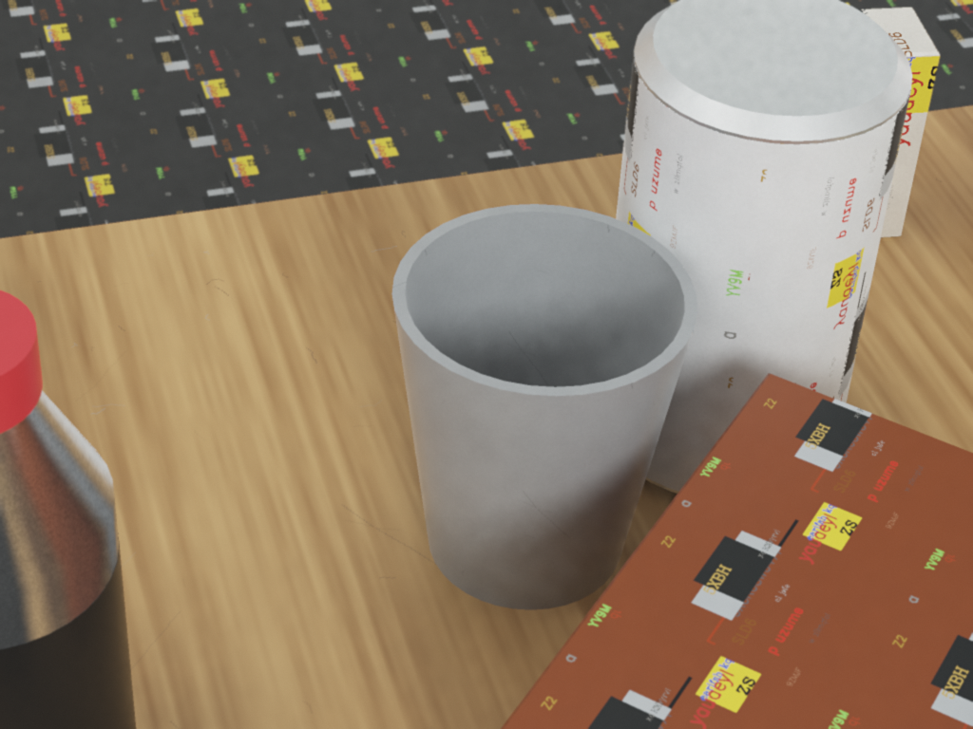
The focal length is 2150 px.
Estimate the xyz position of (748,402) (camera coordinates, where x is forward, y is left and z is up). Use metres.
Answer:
(0.493, -0.060, -0.009)

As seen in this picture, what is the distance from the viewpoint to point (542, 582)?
1.722 ft

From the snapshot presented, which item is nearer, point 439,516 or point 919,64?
point 439,516

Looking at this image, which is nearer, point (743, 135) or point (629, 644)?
point (629, 644)

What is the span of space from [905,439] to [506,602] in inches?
4.29

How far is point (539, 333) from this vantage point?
0.543 metres

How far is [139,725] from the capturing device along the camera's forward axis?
500 millimetres

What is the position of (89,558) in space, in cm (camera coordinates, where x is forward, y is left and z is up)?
(41.0, 7.6, -3.7)

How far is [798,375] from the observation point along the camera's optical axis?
1.755ft

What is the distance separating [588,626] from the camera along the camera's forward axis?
0.438 meters

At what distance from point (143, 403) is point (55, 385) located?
25mm

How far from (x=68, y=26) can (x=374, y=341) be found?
1.914 metres

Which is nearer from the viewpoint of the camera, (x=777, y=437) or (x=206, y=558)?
(x=777, y=437)

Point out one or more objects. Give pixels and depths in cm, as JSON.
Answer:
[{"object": "cup", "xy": [532, 451], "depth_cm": 48.7}]

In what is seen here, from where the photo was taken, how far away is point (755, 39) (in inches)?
20.11

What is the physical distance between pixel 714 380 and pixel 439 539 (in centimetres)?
7.9

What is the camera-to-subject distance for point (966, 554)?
45.9 centimetres

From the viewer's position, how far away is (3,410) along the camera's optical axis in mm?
386
